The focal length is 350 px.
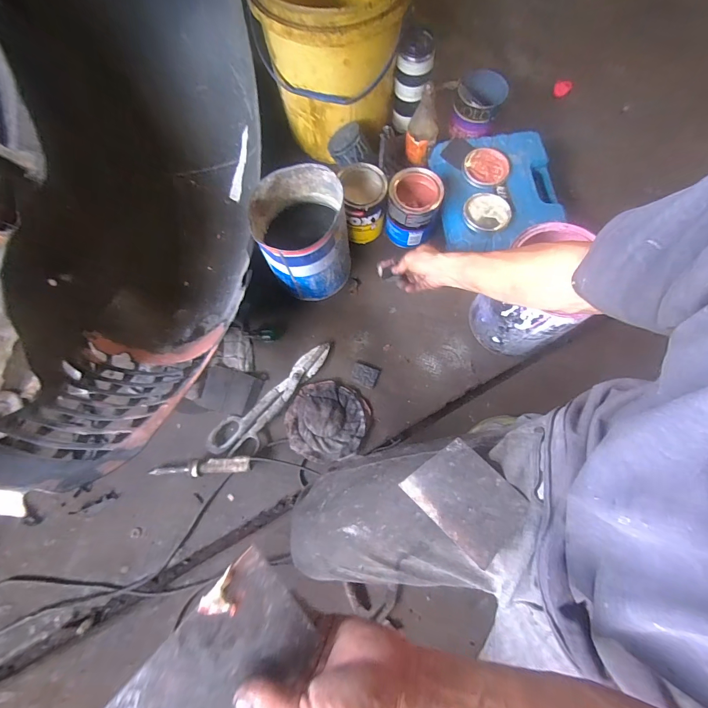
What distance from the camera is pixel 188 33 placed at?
0.66 m

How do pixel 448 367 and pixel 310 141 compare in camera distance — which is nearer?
pixel 448 367

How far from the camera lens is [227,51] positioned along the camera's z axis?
685 millimetres

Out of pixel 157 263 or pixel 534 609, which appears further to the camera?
pixel 157 263

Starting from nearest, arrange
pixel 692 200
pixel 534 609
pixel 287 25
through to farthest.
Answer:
pixel 692 200
pixel 534 609
pixel 287 25

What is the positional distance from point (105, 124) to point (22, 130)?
25.9 centimetres

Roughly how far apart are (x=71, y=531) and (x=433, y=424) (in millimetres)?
672

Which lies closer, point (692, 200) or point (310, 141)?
point (692, 200)

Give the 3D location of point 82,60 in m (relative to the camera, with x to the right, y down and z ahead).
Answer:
(-0.495, -0.536, 0.635)

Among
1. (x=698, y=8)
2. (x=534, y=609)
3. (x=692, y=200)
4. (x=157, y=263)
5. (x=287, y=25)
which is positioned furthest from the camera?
(x=698, y=8)

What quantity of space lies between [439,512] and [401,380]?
1.039 ft

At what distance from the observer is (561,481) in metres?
0.36

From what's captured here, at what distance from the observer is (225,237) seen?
0.76 m

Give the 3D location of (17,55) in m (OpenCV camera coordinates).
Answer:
(-0.582, -0.516, 0.602)

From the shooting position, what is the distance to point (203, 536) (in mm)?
607

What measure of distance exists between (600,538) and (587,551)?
0.02 m

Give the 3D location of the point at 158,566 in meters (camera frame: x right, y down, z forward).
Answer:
(-0.331, 0.359, 0.588)

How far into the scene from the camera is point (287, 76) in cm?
64.8

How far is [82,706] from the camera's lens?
21.50 inches

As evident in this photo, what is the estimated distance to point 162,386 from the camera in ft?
1.78

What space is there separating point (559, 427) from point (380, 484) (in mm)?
216

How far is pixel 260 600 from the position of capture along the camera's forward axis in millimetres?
251

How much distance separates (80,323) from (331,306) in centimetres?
44.8
